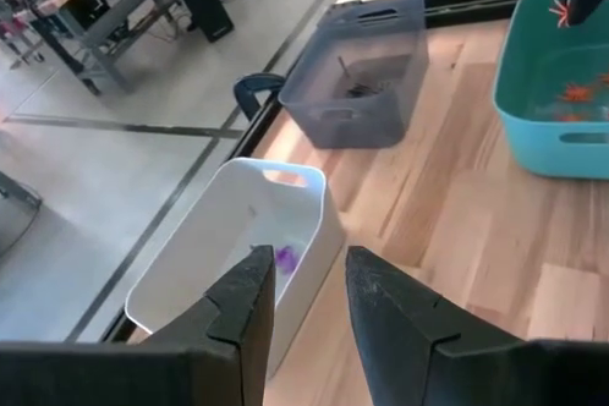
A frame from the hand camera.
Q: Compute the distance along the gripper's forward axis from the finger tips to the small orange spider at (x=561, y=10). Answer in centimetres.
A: 27.7 centimetres.
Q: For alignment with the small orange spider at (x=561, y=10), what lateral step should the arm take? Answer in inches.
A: 9.2 inches right.
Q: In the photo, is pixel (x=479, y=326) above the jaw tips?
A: No.
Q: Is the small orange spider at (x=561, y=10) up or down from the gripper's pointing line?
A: Up.
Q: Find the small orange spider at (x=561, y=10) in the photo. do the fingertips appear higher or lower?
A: Lower.
